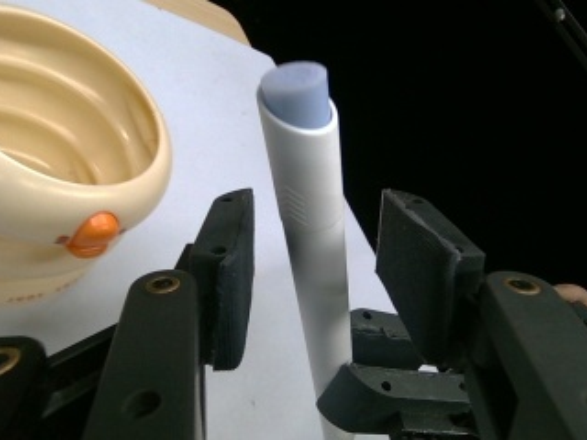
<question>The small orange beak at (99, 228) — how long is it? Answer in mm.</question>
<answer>Around 20 mm</answer>
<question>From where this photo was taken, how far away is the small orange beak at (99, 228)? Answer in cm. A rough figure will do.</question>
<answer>Around 14 cm</answer>
